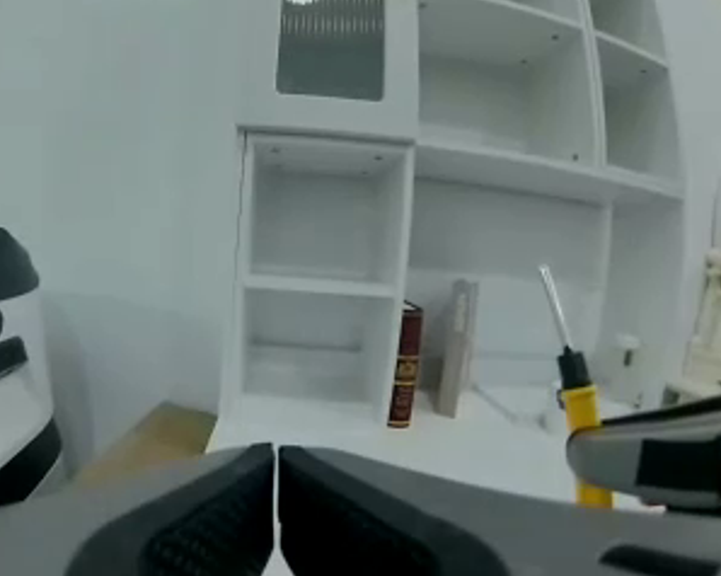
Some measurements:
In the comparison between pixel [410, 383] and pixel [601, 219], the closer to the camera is pixel [410, 383].
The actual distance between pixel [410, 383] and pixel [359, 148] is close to 0.42 meters.
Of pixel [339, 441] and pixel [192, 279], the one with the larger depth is pixel [192, 279].
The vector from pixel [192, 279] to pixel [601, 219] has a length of 1.10 meters.
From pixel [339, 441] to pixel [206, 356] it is 0.41 meters.
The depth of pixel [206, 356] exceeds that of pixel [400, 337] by 0.17 meters.
